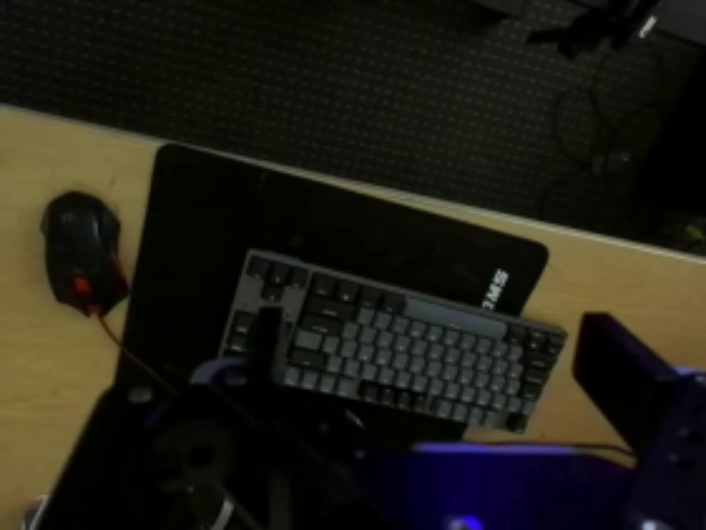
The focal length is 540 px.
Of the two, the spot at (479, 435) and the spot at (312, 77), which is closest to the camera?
The spot at (479, 435).

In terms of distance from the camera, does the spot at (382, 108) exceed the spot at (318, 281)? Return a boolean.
True

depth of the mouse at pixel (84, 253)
About 46.8 cm.

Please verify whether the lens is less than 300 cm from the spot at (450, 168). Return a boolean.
True

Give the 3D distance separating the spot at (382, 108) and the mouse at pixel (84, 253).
About 96.7 cm.

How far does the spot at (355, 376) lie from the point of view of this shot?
About 56.0 cm.

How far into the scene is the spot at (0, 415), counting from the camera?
About 55.4 cm.

